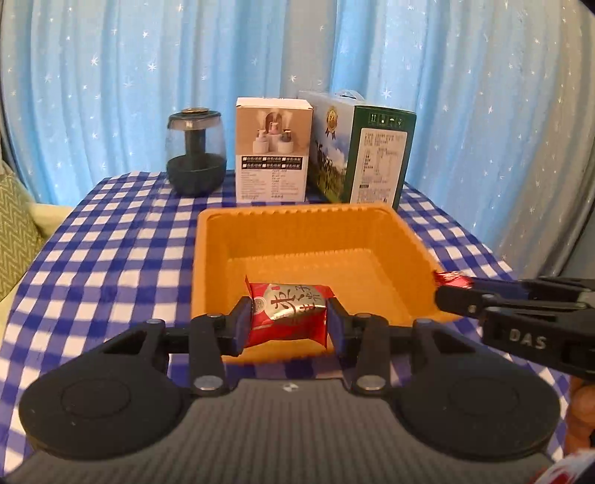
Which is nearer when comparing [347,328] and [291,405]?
[291,405]

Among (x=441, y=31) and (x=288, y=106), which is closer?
(x=288, y=106)

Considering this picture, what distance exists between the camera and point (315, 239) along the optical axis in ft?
1.281

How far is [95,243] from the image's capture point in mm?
375

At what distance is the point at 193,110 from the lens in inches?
18.87

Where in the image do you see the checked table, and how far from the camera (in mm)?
[93,268], 326 mm

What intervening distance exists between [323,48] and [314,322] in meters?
0.651

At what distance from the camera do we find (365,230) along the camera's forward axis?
40.2 centimetres

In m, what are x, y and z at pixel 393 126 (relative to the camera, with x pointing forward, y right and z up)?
(0.413, 0.171, 0.180)

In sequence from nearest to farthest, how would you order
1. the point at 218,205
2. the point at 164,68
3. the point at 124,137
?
the point at 218,205
the point at 164,68
the point at 124,137

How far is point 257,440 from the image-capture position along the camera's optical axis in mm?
43

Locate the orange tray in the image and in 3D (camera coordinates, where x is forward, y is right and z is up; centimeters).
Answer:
(316, 238), at (39.0, 3.7, -0.4)

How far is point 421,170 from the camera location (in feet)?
2.667

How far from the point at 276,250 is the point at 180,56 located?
2.090 feet

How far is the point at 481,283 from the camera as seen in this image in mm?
168

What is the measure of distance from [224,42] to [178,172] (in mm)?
415

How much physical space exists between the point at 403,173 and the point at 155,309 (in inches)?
17.83

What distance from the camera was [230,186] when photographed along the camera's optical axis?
1.889 feet

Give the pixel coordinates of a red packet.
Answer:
(288, 311)

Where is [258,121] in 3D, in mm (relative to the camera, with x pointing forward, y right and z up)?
(449, -54, 196)
